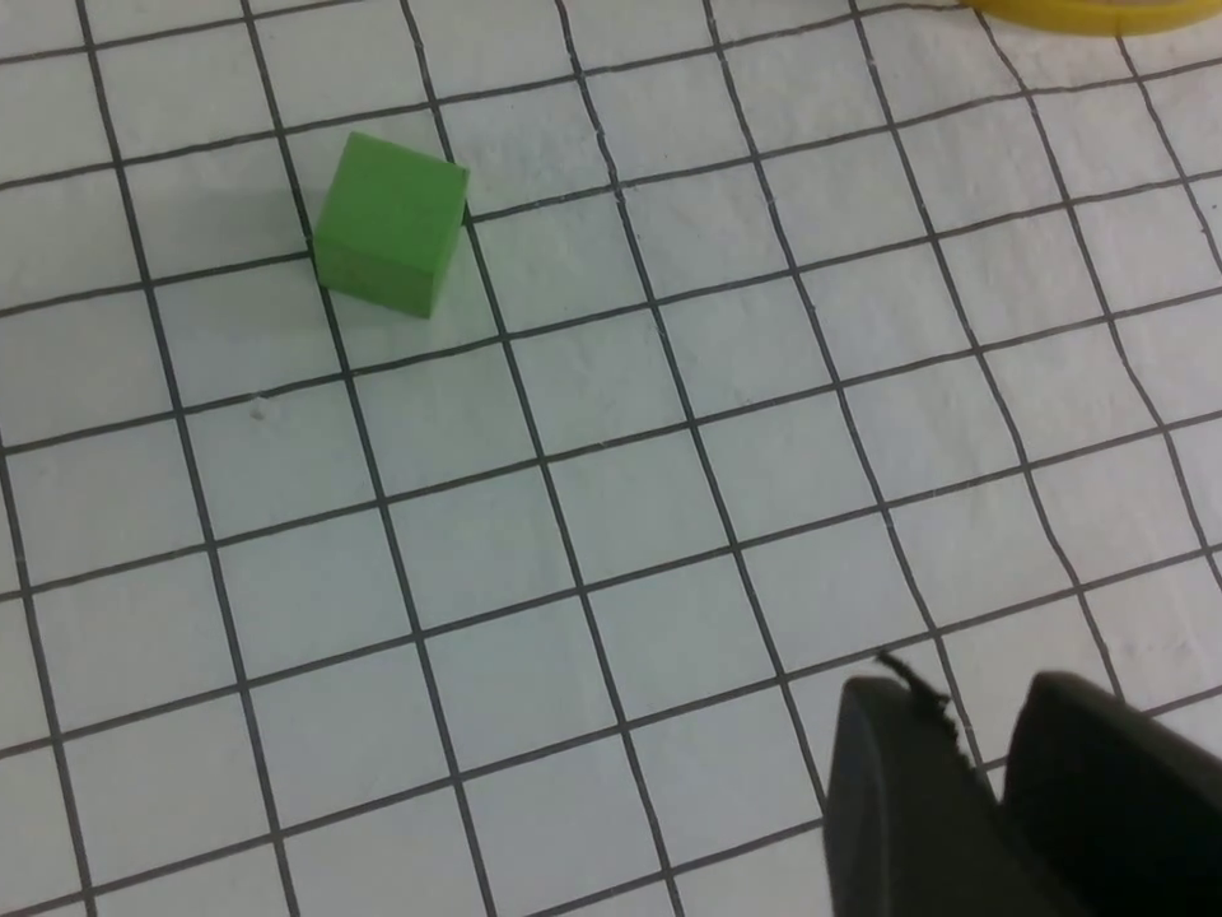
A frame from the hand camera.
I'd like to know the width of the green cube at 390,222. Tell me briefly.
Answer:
Something like 0.038 meters.
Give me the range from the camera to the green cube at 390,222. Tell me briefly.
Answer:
It's 0.319 meters away.
